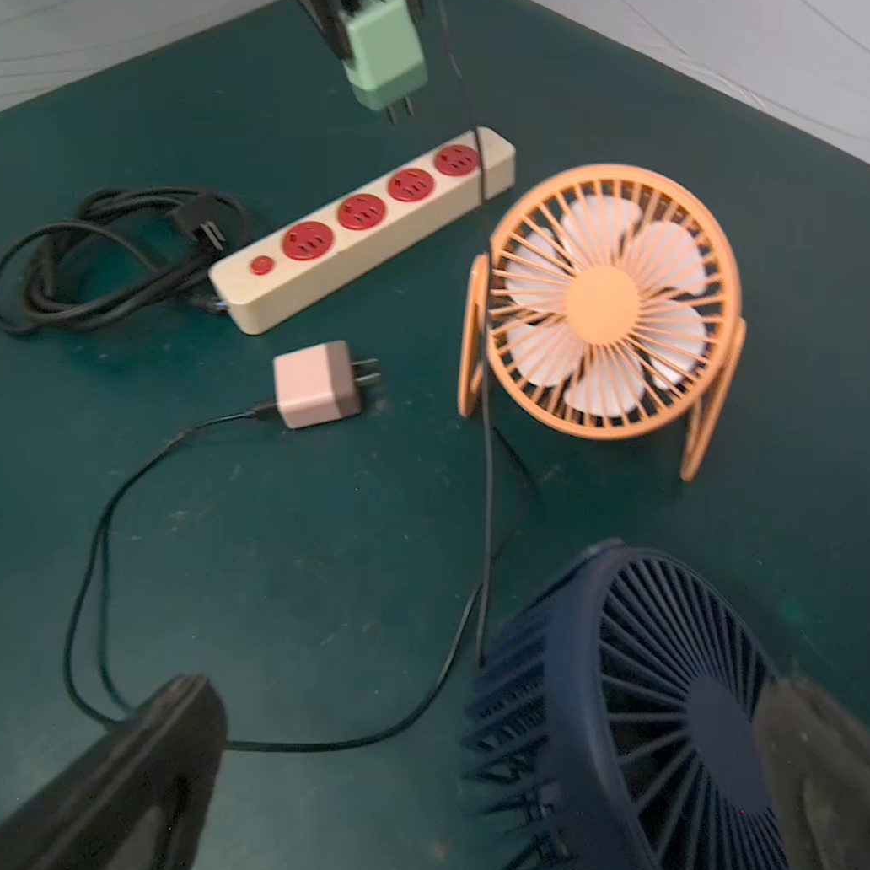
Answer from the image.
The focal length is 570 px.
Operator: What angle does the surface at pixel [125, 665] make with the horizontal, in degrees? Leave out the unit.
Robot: 0
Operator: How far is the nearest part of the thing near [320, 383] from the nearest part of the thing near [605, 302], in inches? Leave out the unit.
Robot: 2.6
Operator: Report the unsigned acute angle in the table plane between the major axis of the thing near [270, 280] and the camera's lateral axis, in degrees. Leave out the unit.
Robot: 38
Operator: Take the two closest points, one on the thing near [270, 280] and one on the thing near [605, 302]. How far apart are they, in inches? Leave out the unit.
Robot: 1.8
